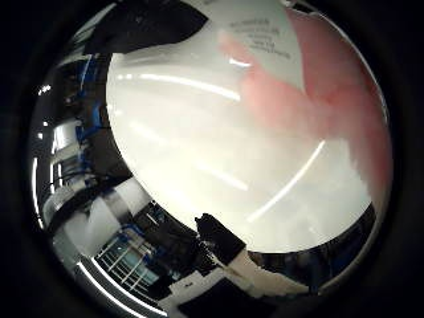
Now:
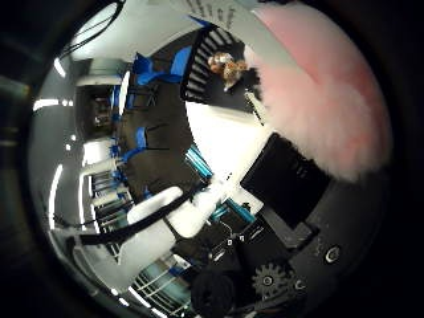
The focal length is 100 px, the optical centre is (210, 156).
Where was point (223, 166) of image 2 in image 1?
[131, 154]
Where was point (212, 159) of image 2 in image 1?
[120, 141]
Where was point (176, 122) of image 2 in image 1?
hidden
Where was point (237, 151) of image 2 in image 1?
[144, 125]
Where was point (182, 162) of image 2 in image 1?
hidden
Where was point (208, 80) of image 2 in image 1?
out of view
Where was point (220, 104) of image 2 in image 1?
[136, 46]
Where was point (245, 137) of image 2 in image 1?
[155, 91]
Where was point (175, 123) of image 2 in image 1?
hidden
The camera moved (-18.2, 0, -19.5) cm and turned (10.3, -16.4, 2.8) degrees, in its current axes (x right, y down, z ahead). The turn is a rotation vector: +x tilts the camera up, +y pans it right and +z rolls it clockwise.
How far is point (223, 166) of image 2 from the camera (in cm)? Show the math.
In image 1: (131, 154)
Lens distortion: too large to triangulate
Estimated depth ≈ 43.8 cm
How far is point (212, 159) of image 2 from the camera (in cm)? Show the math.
In image 1: (120, 141)
Lens distortion: too large to triangulate
Estimated depth ≈ 46.4 cm
